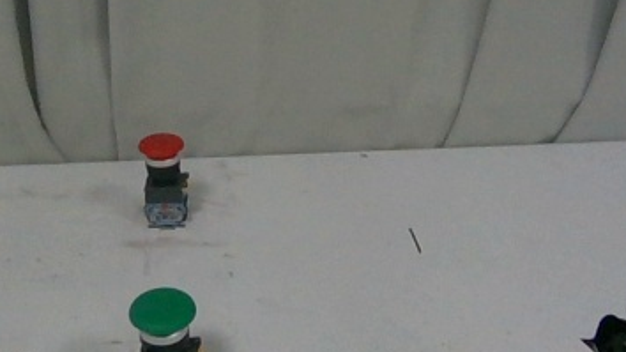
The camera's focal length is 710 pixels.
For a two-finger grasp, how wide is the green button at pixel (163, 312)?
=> about 4 centimetres
